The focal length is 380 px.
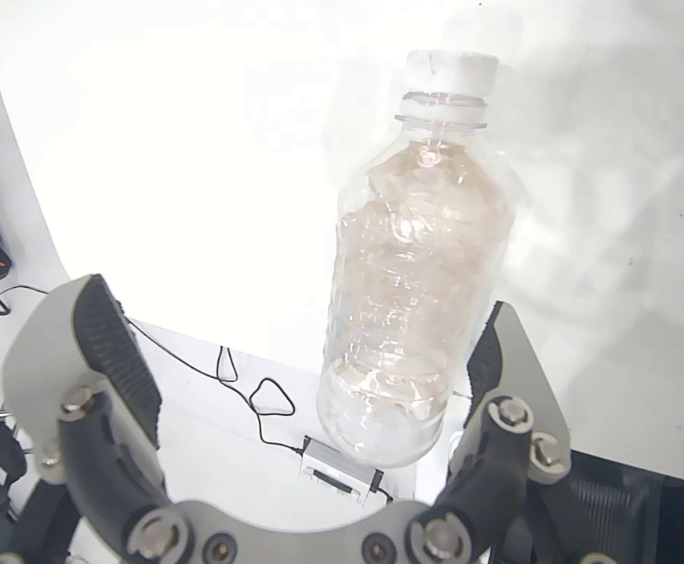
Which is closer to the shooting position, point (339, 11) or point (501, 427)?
point (501, 427)

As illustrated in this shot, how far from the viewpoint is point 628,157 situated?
5.78 inches

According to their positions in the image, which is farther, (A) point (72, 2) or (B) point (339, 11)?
(A) point (72, 2)

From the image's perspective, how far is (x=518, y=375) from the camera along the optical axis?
0.328 ft

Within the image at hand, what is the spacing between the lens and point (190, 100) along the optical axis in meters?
0.200

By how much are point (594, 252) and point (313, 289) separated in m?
0.140

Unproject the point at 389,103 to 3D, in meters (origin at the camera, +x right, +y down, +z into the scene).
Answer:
(0.021, -0.078, 0.167)

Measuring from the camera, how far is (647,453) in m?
0.198

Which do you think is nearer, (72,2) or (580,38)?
(580,38)

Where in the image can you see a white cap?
(452, 73)

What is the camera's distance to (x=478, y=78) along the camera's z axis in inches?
5.93

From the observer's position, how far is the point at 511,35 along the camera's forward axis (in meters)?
0.142

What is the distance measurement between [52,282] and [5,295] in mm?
474

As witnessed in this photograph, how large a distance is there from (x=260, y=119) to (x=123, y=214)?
141mm

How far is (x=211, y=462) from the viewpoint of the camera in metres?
1.609

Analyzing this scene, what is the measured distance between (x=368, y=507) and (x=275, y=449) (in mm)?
382

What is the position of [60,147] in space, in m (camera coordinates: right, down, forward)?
(-0.207, -0.100, 0.253)

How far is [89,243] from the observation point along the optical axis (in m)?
0.289
